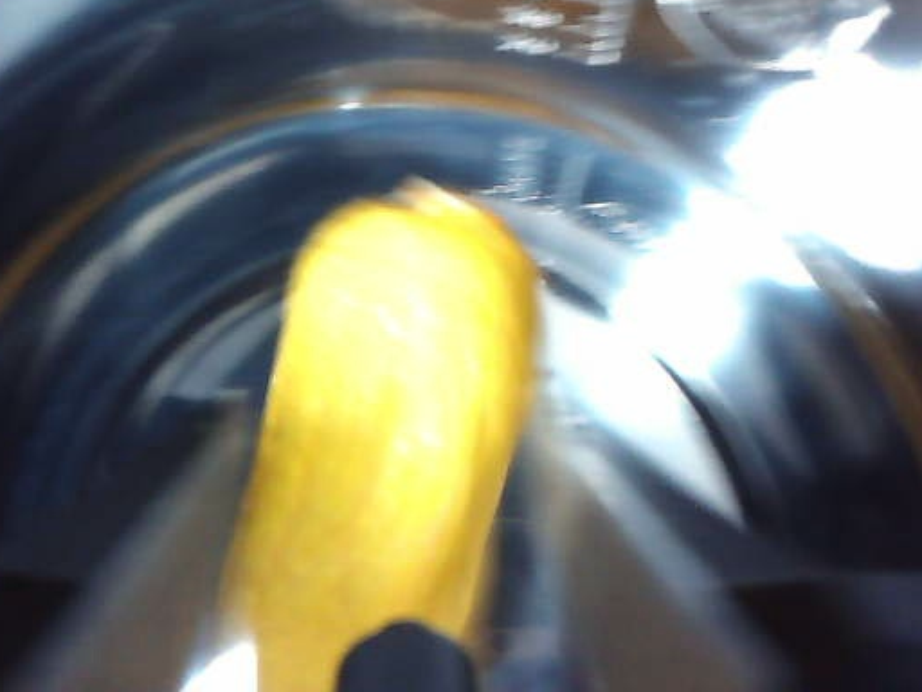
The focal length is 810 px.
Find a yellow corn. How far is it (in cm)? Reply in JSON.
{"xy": [388, 424], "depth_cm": 12.0}
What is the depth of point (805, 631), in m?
0.069
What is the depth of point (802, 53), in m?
0.115
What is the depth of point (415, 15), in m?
0.134
